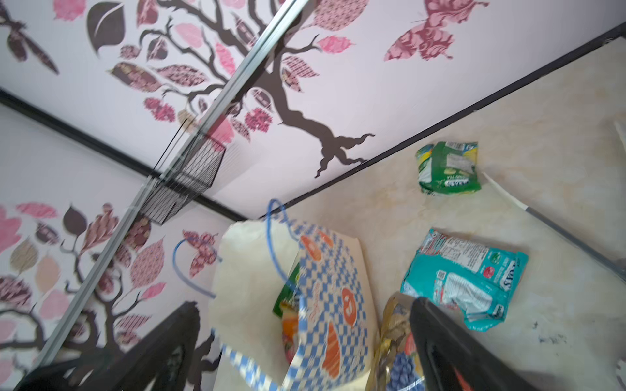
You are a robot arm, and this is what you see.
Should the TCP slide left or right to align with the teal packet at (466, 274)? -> From what I can see, right.
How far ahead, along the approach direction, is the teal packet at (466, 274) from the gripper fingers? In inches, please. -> Estimated 7.4 in.
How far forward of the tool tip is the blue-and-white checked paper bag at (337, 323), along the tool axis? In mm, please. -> About 138 mm, forward only.
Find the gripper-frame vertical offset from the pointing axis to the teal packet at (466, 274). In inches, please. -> The gripper should go 7.0 in down.
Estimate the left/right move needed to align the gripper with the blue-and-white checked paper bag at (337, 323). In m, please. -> From here, 0.045 m to the right.
